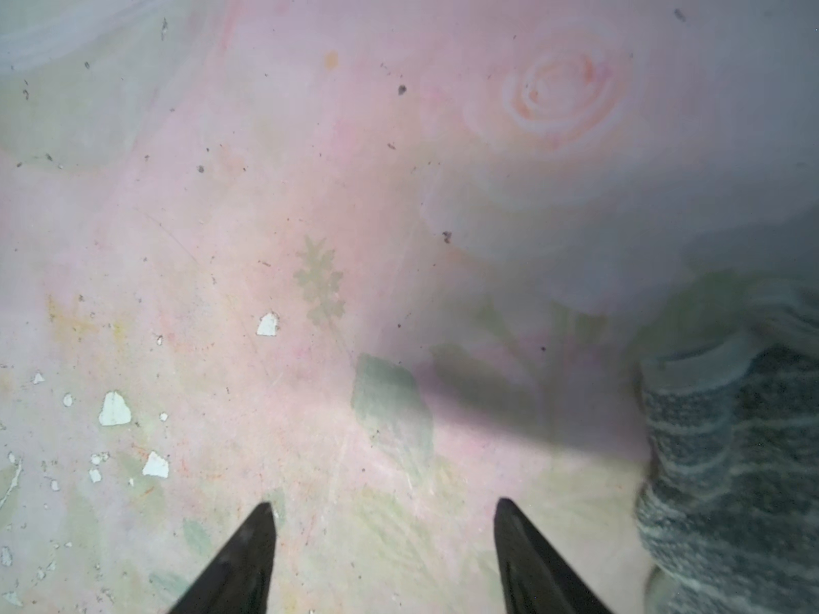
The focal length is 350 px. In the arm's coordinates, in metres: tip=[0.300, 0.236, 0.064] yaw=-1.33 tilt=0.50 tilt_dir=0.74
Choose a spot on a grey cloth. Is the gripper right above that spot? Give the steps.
Grey cloth: at (748, 508)
Spot straight below the gripper: (412, 440)
Offset right in the image ≈ 0.109 m
Offset up in the image ≈ -0.008 m
Image right, in the arm's axes = (cos(yaw), sin(yaw)) = (cos(-1.33), sin(-1.33)) = (0.238, -0.971)
Image up, in the arm's axes = (-sin(yaw), cos(yaw)) = (0.971, 0.238)
Move = offset right × image right + offset up × image up = 0.109 × (0.238, -0.971) + (-0.008) × (0.971, 0.238) = (0.018, -0.108) m
Goal = tip + move = (0.300, 0.236) + (0.018, -0.108) = (0.318, 0.128) m
Length of the move = √(0.018² + (-0.108)²) = 0.109 m
Lined up (within 0.02 m)? 0.109 ≥ 0.02, so no
